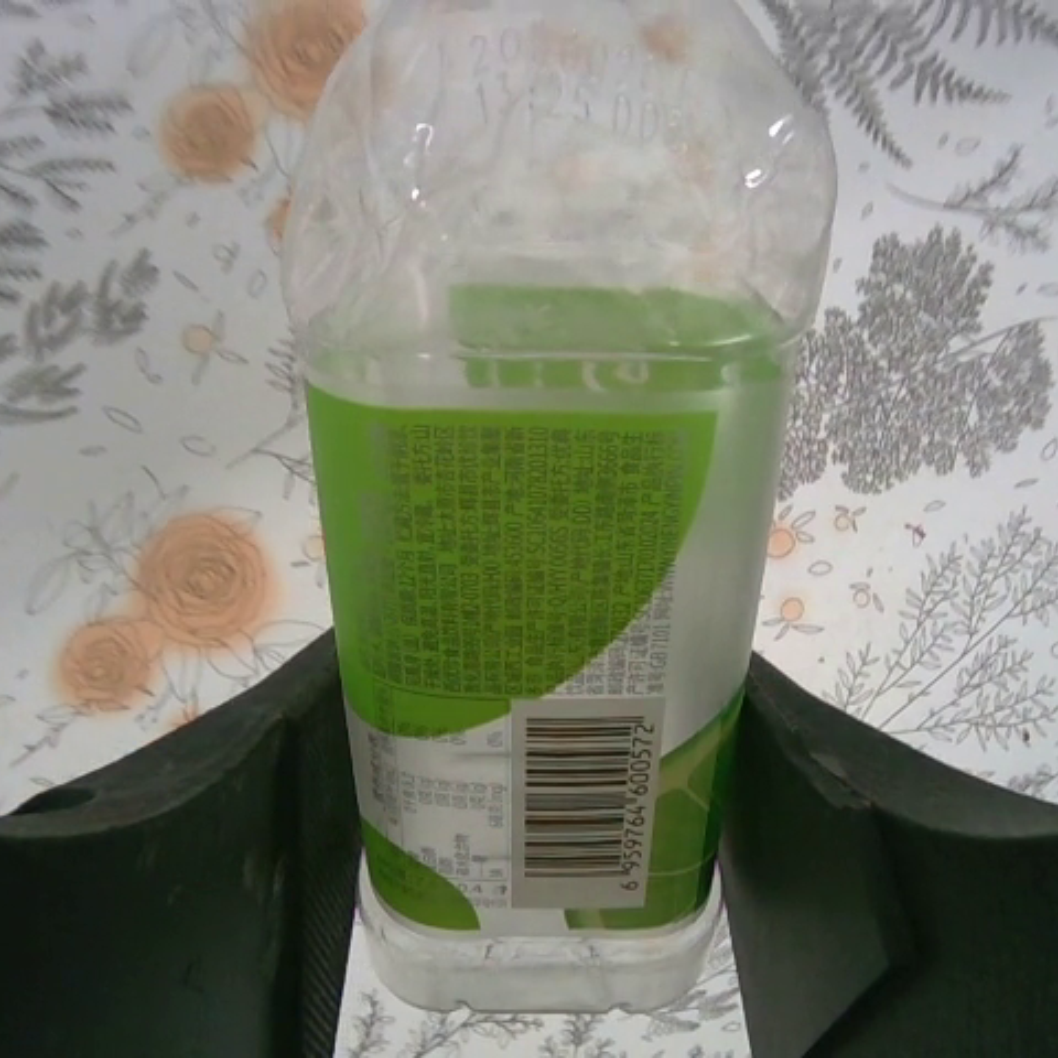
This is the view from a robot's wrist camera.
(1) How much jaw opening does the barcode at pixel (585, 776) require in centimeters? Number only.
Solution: 1.6
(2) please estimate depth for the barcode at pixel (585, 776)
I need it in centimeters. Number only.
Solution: 10.0
